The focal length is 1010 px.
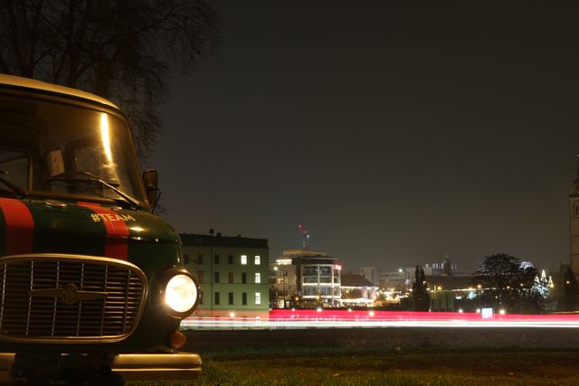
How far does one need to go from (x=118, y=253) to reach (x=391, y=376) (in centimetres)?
762

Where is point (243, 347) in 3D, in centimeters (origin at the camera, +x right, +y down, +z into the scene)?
(-149, 504, 3264)

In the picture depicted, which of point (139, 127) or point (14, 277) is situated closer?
point (14, 277)

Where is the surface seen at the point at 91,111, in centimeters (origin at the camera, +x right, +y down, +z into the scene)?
(-162, -67, 826)

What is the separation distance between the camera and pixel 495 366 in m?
19.5

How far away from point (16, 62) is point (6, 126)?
10973 millimetres

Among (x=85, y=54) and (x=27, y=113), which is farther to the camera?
(x=85, y=54)

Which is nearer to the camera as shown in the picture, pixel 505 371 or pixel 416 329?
pixel 505 371

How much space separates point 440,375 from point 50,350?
9.77 meters

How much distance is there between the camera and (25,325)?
21.7 feet

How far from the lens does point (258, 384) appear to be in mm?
13397

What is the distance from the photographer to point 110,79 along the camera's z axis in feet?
60.6

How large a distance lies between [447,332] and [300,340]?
47.7 feet

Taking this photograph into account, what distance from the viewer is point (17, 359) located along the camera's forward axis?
6.48 m

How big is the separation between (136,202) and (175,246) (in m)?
0.55

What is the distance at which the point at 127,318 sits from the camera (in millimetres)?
7109

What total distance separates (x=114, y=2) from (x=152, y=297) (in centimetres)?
1182

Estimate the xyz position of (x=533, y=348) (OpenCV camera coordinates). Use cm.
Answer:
(748, 477, 3076)

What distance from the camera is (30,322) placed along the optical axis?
664 centimetres

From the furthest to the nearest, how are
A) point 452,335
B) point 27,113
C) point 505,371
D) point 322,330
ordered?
point 322,330
point 452,335
point 505,371
point 27,113

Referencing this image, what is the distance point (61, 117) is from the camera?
8.03 metres

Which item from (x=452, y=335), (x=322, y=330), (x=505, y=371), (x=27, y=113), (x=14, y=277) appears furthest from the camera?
(x=322, y=330)

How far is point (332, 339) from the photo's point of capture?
4402cm
